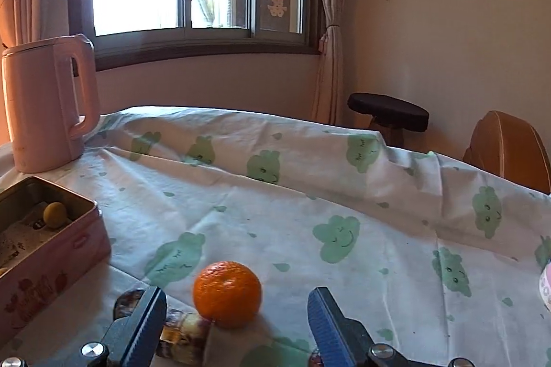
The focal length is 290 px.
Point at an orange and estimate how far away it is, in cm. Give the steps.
Position in the image: (227, 290)
Edge pixels: (192, 294), (261, 294)
Size in the image = 261 − 192 = 69 px
Physical size ≈ 4.4 cm
Distance from the camera = focal length × physical size / size in the image = 290 × 4.4 / 69 = 18.5 cm
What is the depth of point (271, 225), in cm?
28.6
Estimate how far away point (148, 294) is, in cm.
10.7
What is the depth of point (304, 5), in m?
1.738
